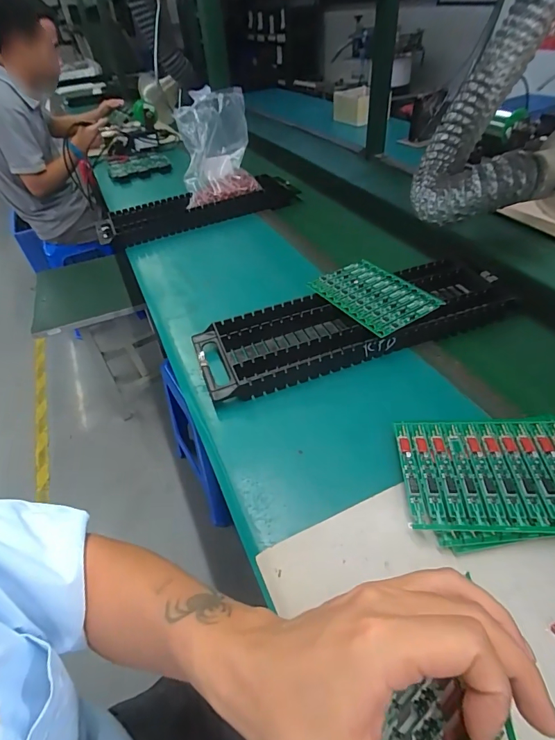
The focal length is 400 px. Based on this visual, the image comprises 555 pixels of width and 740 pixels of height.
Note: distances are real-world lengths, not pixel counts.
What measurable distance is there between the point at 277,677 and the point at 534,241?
826mm

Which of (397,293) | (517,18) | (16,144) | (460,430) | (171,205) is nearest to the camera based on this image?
(460,430)

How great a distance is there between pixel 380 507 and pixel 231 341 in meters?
0.294

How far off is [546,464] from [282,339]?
1.142 feet

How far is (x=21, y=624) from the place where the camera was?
261 millimetres

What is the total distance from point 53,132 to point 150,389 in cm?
113.8

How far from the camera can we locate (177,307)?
26.65 inches

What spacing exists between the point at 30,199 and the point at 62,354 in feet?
2.139

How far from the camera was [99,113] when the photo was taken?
1.557 meters

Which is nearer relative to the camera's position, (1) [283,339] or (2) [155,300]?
(1) [283,339]

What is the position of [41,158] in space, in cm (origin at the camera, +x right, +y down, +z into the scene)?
(-80.6, -72.0, 136.0)

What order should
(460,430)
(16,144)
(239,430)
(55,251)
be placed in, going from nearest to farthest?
(460,430), (239,430), (16,144), (55,251)

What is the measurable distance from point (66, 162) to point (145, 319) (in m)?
0.679

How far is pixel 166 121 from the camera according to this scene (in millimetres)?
1508

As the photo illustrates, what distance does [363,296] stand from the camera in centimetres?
57.3

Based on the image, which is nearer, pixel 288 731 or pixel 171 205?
pixel 288 731

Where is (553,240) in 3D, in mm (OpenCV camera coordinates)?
(516, -242, 745)

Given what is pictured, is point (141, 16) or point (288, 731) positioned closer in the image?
point (288, 731)

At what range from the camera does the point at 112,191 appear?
3.683 ft

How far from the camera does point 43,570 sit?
0.918 ft

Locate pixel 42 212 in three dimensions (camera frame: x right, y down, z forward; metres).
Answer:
(-0.886, -0.593, 1.504)

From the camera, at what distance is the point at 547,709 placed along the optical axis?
6.88 inches

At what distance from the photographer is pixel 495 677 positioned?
16.3 cm
